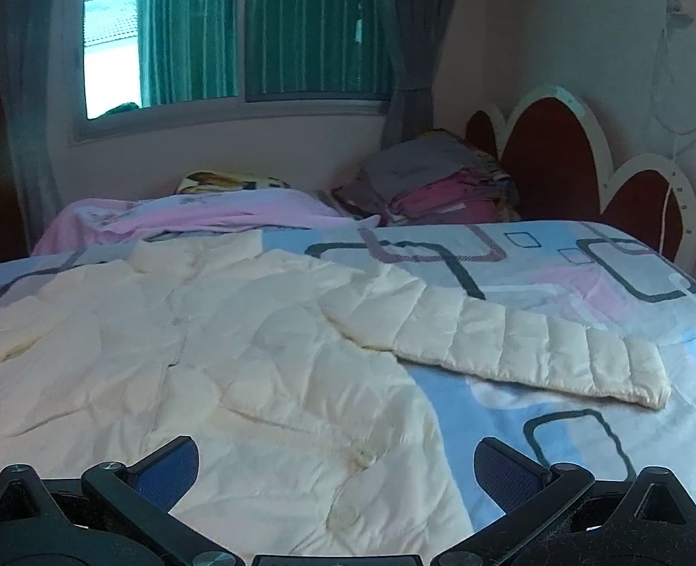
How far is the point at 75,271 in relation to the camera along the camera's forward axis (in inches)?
22.39

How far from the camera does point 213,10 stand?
5.702ft

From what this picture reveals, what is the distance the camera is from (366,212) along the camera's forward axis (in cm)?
169.2

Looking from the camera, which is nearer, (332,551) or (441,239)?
(332,551)

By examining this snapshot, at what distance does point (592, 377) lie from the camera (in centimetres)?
42.3

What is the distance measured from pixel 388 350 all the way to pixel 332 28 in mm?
1957

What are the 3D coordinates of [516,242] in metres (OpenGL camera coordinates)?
(0.339, 0.088, -0.803)

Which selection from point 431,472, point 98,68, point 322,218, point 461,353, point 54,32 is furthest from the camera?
point 98,68

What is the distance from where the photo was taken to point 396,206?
1.573 metres

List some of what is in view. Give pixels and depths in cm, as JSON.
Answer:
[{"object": "bed", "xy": [619, 429], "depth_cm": 36.8}]

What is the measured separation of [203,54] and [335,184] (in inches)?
38.93

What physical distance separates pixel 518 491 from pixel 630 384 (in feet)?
1.416

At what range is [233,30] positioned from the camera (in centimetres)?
175.3

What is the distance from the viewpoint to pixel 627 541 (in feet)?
0.158

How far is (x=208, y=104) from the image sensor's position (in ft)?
6.053

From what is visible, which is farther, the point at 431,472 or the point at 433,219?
the point at 433,219

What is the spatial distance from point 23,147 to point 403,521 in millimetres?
2182

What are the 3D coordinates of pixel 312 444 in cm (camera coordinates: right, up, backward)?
(-2.9, -13.4, -33.1)
